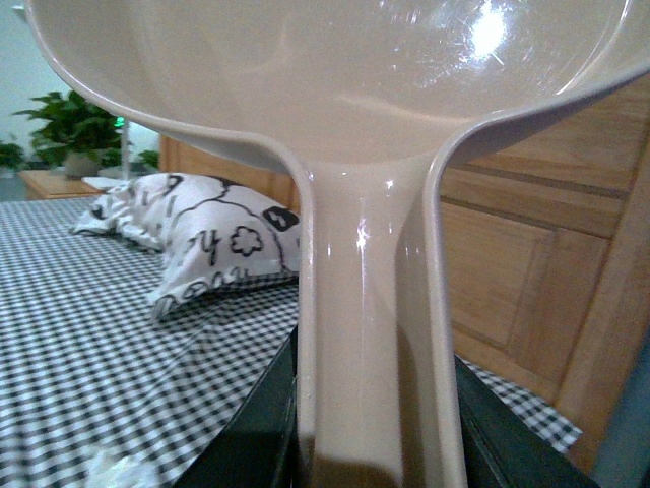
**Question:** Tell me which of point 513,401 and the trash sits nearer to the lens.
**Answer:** trash

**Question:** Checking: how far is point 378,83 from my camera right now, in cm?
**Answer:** 16.3

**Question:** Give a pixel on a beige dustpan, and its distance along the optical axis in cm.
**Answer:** 336,81, 16.6 cm

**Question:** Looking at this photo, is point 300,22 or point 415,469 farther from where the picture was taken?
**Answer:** point 300,22

